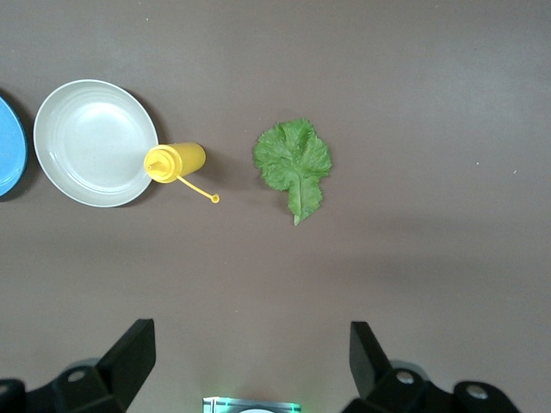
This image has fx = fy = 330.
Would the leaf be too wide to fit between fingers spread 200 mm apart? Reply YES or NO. NO.
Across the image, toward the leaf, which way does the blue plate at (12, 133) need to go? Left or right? right
